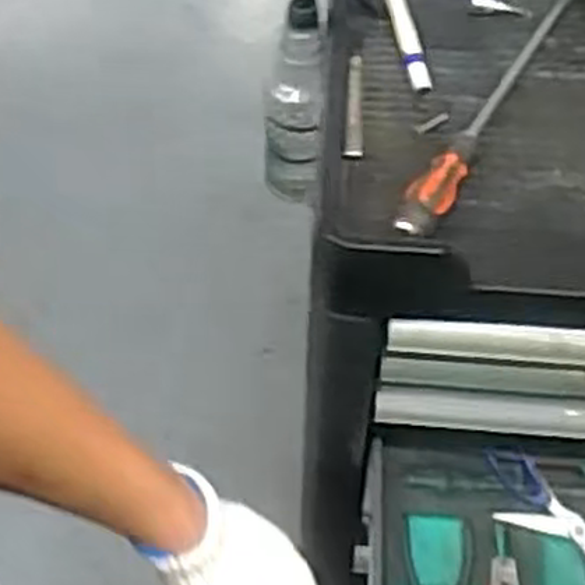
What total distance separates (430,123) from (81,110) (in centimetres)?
140.4

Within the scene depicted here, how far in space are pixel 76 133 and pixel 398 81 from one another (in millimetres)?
1358

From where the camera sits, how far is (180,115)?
2.026 metres

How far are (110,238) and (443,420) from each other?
1.233 metres

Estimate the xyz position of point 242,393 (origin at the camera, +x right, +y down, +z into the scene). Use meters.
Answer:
(-0.095, 0.185, 1.873)

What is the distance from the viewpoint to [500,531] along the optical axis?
0.964 m

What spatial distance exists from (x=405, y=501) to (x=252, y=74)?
121.0cm

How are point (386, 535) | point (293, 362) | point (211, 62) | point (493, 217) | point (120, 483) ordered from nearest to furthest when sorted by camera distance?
point (120, 483), point (493, 217), point (386, 535), point (293, 362), point (211, 62)

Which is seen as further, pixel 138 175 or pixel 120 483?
pixel 138 175

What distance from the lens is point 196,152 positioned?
1.990 m

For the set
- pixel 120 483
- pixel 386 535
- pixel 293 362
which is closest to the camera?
pixel 120 483

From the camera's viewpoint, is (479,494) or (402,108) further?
(479,494)

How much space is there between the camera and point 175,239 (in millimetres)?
1980

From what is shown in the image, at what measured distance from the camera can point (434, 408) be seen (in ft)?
3.016

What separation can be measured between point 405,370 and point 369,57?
27.5cm

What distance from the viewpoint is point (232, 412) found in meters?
1.877

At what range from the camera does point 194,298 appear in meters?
1.942

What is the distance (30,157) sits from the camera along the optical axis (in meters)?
2.091

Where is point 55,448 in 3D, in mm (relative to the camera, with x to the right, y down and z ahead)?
(-119, 78, 500)

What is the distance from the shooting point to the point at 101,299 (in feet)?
6.543

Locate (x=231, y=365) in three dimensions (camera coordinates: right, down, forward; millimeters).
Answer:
(-116, 135, 1882)

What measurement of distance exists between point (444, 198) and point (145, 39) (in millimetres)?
1477

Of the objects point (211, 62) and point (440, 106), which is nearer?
point (440, 106)
